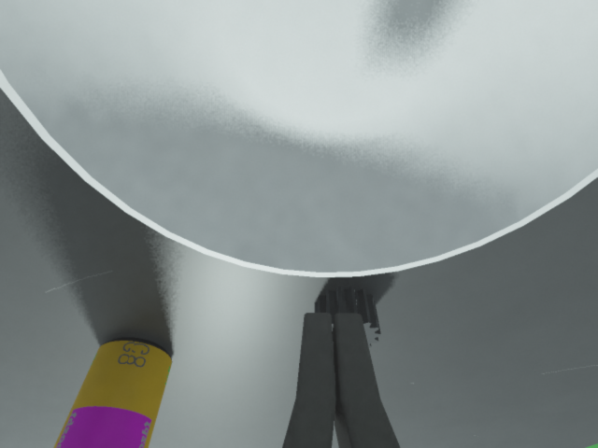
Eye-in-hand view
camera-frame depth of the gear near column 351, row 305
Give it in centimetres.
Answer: 19.7 cm
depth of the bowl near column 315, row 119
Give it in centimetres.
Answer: 12.9 cm
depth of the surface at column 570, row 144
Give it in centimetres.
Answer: 11.0 cm
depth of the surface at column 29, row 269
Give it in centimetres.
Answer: 19.5 cm
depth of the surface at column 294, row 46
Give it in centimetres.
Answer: 11.2 cm
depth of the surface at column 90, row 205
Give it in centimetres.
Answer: 16.3 cm
